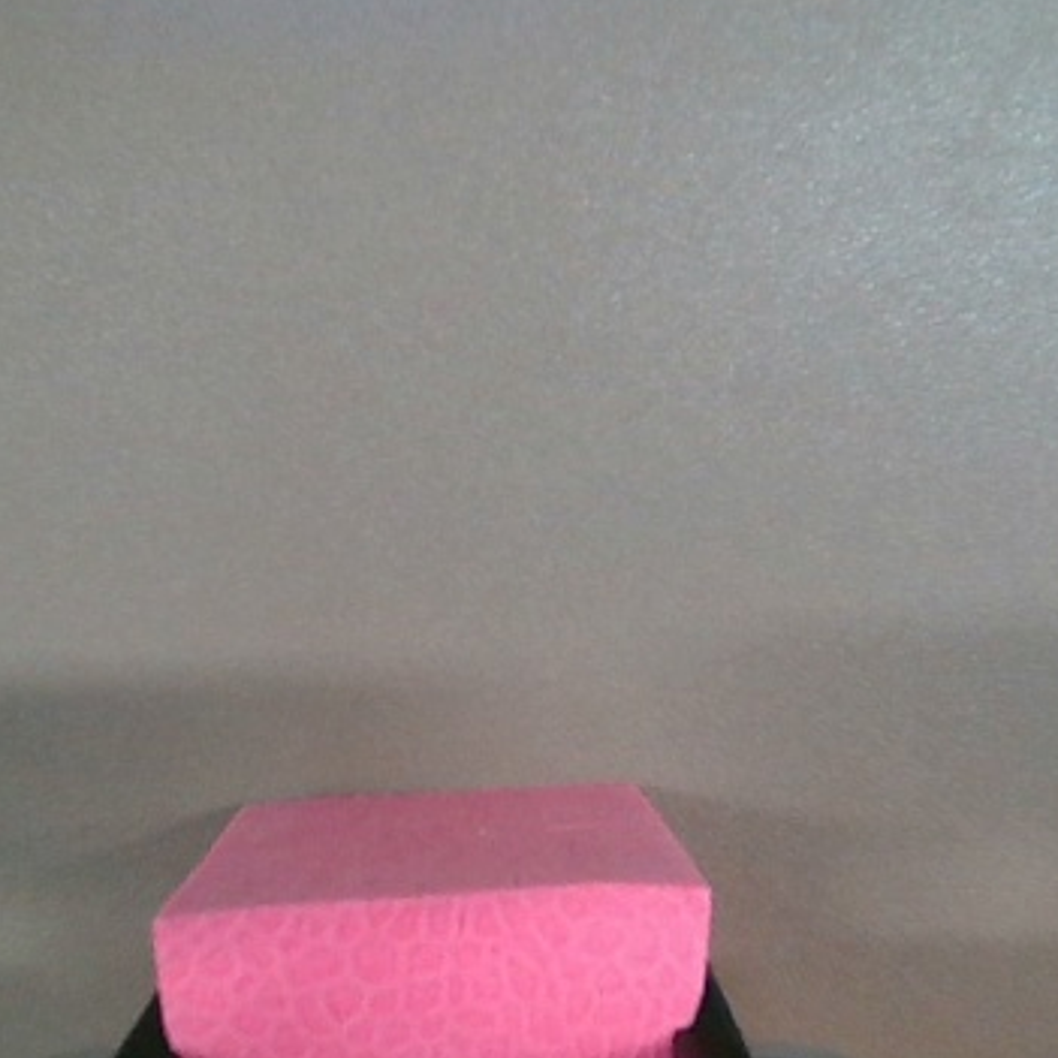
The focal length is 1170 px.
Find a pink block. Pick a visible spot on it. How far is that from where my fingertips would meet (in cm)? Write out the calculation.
Where the fingertips would meet: pixel (448, 972), depth ≈ 16.4 cm
Pink block: pixel (429, 993), depth ≈ 12.3 cm
Ahead = object depth - fingertip depth = 12.3 - 16.4 = -4.1 cm
Right of the fingertips ≈ 0.1 cm
Down from the fingertips ≈ -1.3 cm
Total distance = sqrt(ahead^2 + right^2 + down^2) = sqrt((-4.1)^2 + 0.1^2 + (-1.3)^2) = 4.3 cm
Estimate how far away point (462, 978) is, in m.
0.124
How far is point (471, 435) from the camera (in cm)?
17.9
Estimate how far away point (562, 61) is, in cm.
17.5
